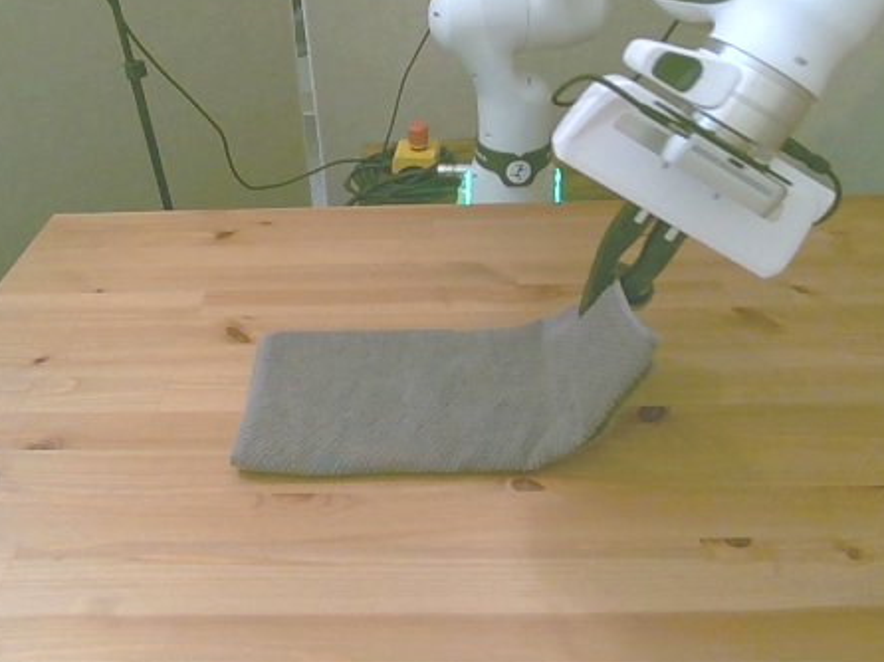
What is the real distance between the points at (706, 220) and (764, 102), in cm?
9.6
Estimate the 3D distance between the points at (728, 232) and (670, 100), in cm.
11.2
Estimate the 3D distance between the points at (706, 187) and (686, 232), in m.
0.039
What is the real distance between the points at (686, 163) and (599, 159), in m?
0.063
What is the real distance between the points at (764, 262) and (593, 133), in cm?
16.3
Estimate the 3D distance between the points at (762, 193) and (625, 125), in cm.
11.2
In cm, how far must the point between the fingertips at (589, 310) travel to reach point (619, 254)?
5.5
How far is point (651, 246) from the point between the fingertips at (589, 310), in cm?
7.2
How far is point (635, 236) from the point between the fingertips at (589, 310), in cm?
7.3
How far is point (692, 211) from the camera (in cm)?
57.1
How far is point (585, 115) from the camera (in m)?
0.555
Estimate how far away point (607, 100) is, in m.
0.548
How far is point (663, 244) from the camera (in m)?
0.589
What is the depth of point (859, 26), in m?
0.502
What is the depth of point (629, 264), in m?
0.597
